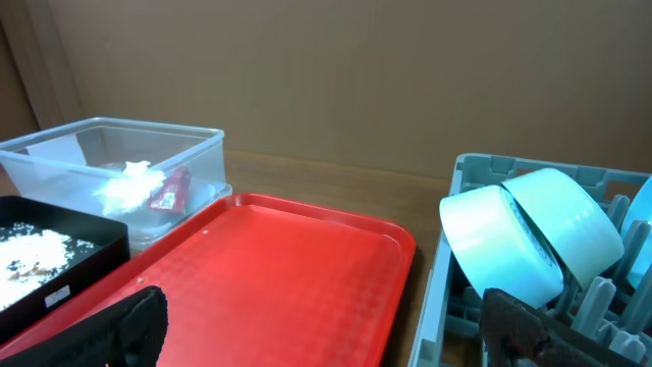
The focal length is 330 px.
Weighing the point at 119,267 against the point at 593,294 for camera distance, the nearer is the point at 593,294.
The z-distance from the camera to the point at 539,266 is 234mm.
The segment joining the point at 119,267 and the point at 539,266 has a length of 410mm.
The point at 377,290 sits 355mm from the camera.
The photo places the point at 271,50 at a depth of 639mm.
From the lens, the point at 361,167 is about 659mm away.
